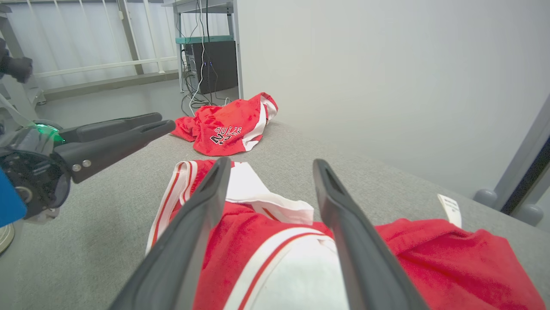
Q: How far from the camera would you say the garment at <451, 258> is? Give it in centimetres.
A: It's about 17.2 centimetres away.
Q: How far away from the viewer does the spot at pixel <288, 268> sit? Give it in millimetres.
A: About 141 millimetres.
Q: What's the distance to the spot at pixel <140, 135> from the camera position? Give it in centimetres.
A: Maybe 16.6 centimetres.
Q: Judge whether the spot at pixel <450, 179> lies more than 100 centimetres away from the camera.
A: no
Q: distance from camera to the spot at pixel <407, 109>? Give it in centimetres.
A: Somewhere near 55.8 centimetres.
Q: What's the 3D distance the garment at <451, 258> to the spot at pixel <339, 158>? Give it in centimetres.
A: Estimated: 21.1 centimetres.
